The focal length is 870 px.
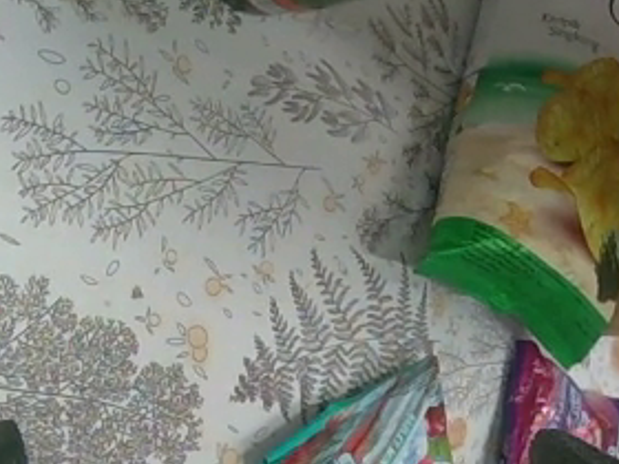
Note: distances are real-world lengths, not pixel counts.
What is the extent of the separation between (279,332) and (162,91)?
0.12m

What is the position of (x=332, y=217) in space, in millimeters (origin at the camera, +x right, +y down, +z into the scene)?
(12, -6, 447)

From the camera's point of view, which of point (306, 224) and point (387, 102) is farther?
point (387, 102)

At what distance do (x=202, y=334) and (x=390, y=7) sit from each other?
0.717ft

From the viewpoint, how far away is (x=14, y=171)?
32.1 centimetres

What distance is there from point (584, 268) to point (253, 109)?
0.21m

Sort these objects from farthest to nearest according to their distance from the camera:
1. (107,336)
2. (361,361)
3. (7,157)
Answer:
(361,361), (107,336), (7,157)

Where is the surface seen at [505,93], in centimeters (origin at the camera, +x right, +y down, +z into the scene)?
(10.6, -7.3, 48.5)

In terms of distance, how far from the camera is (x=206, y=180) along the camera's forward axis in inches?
15.29

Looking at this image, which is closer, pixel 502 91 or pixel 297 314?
pixel 297 314

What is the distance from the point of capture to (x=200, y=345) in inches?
14.95

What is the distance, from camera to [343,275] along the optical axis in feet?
1.48

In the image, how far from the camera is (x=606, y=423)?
0.60 metres

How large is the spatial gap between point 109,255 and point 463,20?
0.955 feet

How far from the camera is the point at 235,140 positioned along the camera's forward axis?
402mm

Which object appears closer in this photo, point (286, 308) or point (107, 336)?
point (107, 336)

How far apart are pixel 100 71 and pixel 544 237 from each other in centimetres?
24.6

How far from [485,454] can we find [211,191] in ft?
0.88

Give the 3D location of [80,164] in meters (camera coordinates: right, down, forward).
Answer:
(-0.090, -0.026, 0.342)

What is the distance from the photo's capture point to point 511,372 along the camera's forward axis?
1.836ft

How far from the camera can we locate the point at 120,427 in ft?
1.14

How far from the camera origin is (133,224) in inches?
14.10

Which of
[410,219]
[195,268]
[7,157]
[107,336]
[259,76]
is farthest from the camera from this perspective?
[410,219]
